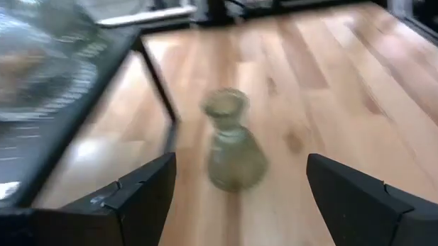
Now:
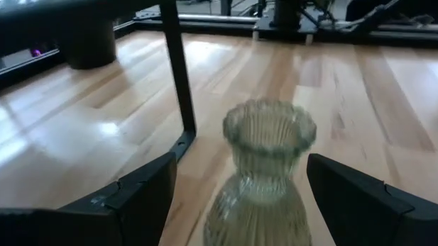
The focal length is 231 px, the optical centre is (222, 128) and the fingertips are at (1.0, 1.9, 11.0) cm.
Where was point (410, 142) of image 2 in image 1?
[314, 84]
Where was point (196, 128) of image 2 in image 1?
[179, 117]
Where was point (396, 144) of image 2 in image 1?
[306, 88]
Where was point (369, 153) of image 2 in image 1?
[292, 99]
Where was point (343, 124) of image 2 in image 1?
[274, 84]
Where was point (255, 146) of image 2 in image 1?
[220, 113]
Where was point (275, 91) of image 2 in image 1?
[224, 71]
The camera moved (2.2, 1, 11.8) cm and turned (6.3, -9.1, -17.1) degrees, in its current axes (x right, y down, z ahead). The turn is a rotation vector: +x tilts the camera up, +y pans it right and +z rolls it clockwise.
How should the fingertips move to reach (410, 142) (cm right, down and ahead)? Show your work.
In image 1: (314, 84)
Lens distortion: small
Corrected for the turn = (314, 84) rotated by (-6.3, 9.1, 17.1) degrees = (364, 144)
Parallax in x = 364 - 410 = -46 px
Pixels from centre = 364 - 222 = 142 px
Depth = (focal length × move right - pixels from centre × move ahead) / parallax = (231 × 2.2 - 142 × 11.8) / (-46) = (508.2 - 1675.6) / (-46) = -1167.4 / (-46) = 25.4 cm
Right of the camera ≈ 21.0 cm
Down from the camera ≈ 1.6 cm
From the fingertips = (right, down, depth) - fingertips = (21.0, 1.6, 25.4) - (1.0, 1.9, 11.0) = (20.0, -0.3, 14.4) cm
If I closed now, would that point be between the fingertips? no
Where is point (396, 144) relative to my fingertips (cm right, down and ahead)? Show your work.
In image 1: (306, 88)
Lens distortion: small
Corrected for the turn = (306, 88) rotated by (-6.3, 9.1, 17.1) degrees = (354, 145)
Parallax in x = 354 - 396 = -42 px
Pixels from centre = 354 - 222 = 132 px
Depth = (focal length × move right - pixels from centre × move ahead) / parallax = (231 × 2.2 - 132 × 11.8) / (-42) = (508.2 - 1557.6) / (-42) = -1049.4 / (-42) = 25.0 cm
Right of the camera ≈ 19.1 cm
Down from the camera ≈ 1.8 cm
From the fingertips = (right, down, depth) - fingertips = (19.1, 1.8, 25.0) - (1.0, 1.9, 11.0) = (18.1, -0.1, 14.0) cm
If I closed now, would that point be between the fingertips? no
